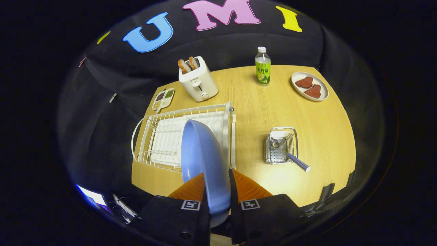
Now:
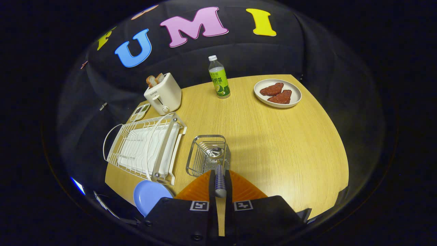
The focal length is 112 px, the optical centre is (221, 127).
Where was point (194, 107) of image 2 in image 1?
[236, 93]
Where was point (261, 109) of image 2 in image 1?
[300, 101]
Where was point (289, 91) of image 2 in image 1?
[319, 86]
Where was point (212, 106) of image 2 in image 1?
[256, 94]
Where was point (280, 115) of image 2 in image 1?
[315, 108]
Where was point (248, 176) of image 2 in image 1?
[299, 157]
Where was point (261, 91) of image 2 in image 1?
[296, 83]
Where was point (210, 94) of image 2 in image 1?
[248, 80]
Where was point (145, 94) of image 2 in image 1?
[182, 80]
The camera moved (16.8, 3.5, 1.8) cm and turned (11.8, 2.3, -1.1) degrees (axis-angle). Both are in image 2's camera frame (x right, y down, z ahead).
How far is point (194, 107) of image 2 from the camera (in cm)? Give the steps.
In image 1: (236, 93)
Lens distortion: too large to triangulate
Estimated depth ≈ 48.0 cm
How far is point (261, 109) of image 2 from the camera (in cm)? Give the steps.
In image 1: (300, 101)
Lens distortion: too large to triangulate
Estimated depth ≈ 37.8 cm
